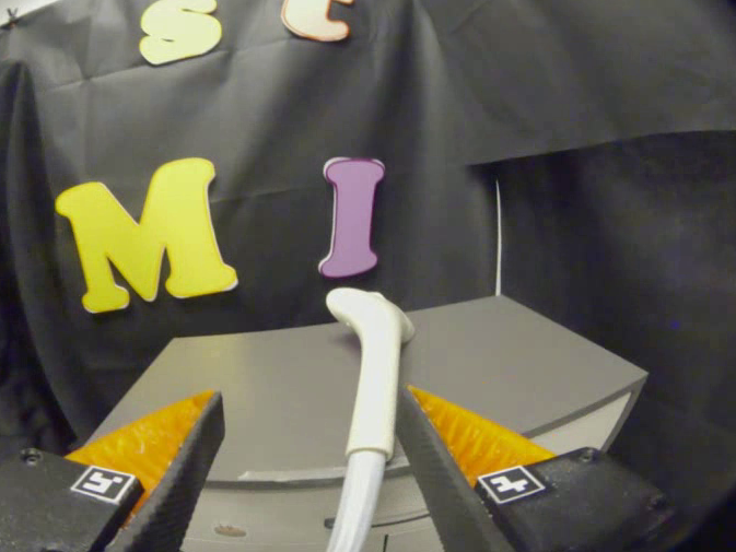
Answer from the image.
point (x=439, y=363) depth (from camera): 14.5 inches
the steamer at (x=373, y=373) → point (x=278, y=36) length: 31.7 inches
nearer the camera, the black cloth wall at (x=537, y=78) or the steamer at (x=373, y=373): the steamer
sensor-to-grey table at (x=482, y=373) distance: 13.2 inches
